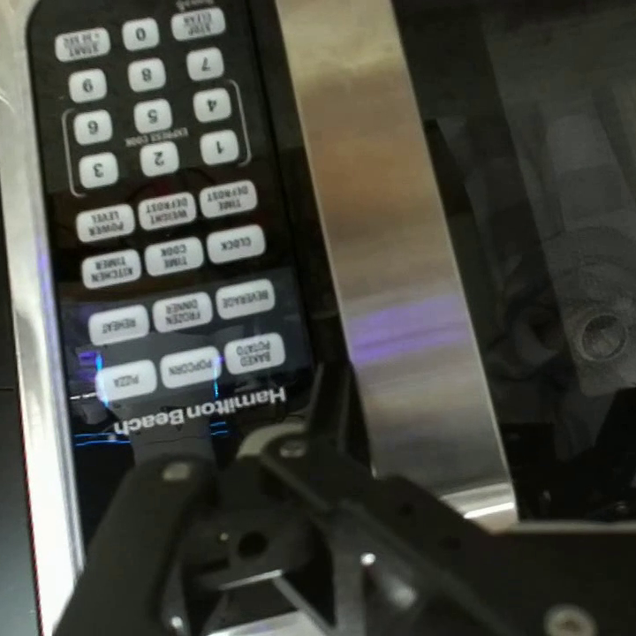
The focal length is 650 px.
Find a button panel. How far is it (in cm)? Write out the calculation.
Position in the image: (161, 204)
Edge pixels: (50, 232), (288, 208)
Span in pixels = √((288 - 50)² + (232 - 208)²) = 239 px
True span ≈ 7.3 cm
Depth = focal length × true span / span in pixels = 650 × 7.3 / 239 = 19.9 cm
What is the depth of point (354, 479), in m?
0.100
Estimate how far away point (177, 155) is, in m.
0.203
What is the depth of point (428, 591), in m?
0.079
